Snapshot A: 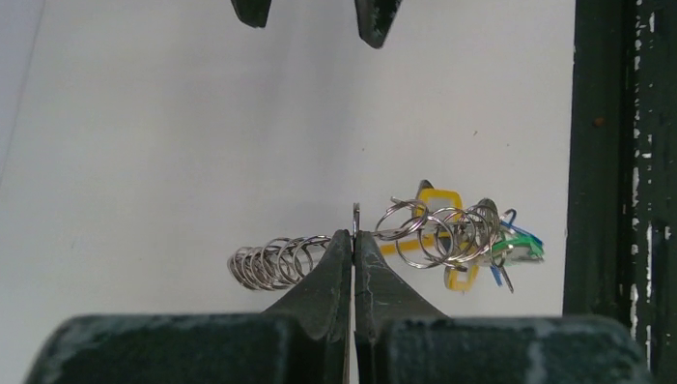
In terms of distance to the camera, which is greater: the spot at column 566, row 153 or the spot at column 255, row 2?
The spot at column 566, row 153.
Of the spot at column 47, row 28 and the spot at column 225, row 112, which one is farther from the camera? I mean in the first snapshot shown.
The spot at column 47, row 28.
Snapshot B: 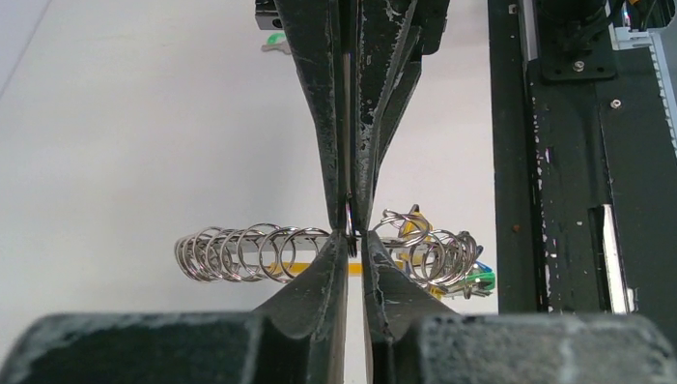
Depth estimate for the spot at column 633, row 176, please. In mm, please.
358 millimetres.
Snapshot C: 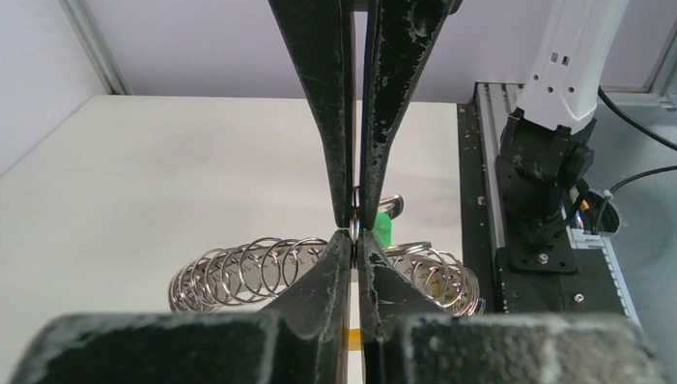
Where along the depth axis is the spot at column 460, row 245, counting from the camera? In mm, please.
488 millimetres.
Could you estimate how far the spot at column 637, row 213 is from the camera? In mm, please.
492 millimetres.
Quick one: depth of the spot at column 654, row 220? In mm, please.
483 millimetres.
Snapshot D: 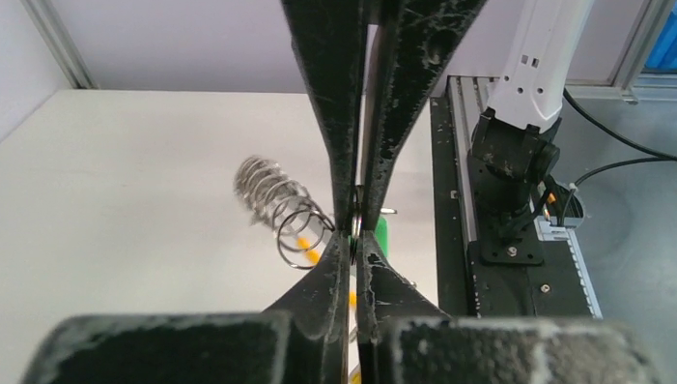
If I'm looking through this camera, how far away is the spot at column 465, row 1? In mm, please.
90 millimetres.
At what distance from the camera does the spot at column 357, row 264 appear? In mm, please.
112 millimetres.
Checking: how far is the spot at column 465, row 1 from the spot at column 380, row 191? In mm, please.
63 millimetres.
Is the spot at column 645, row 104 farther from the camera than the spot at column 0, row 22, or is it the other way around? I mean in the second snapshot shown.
The spot at column 0, row 22.
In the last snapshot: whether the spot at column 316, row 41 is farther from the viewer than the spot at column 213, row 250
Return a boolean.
False
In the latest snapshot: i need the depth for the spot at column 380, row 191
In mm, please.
135 millimetres.
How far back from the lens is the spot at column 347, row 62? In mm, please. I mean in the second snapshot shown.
131 millimetres.
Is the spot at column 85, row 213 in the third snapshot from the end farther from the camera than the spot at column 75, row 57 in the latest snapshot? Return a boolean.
False
